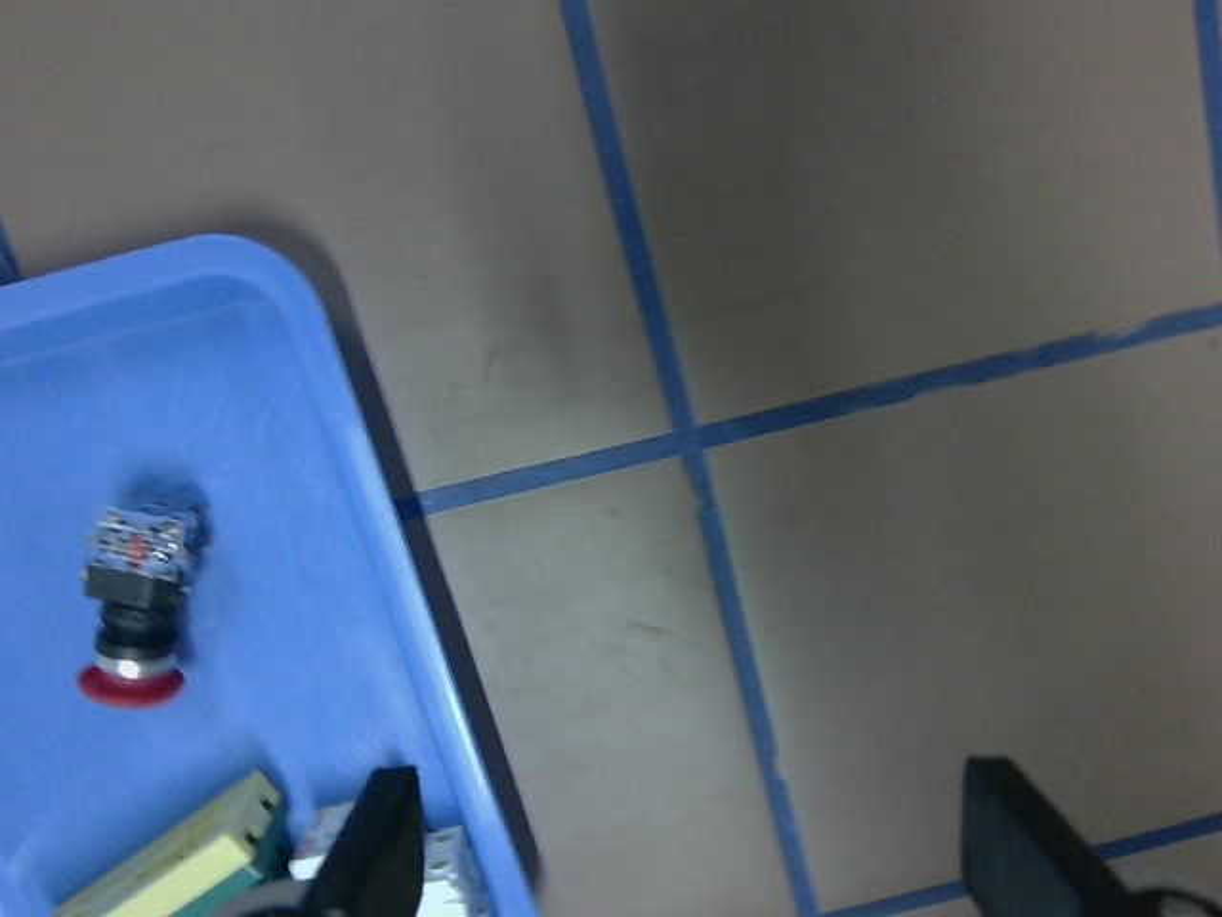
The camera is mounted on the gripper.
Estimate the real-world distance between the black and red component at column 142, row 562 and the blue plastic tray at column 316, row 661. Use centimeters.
7.6 cm
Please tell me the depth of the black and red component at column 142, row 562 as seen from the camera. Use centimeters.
33.8 cm
